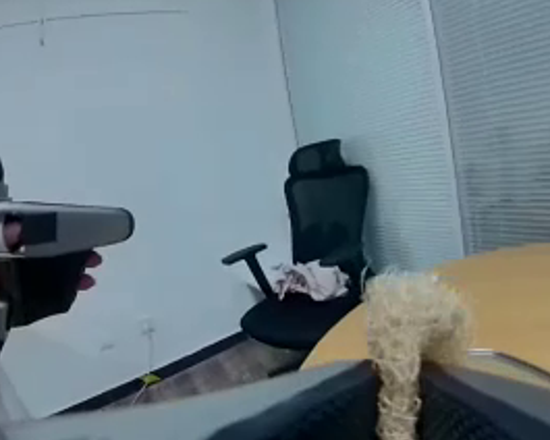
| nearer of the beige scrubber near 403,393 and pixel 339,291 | the beige scrubber near 403,393 |
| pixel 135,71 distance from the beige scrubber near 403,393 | 2.16 m |
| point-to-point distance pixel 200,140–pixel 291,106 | 0.59 m |
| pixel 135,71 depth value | 1.84 m |
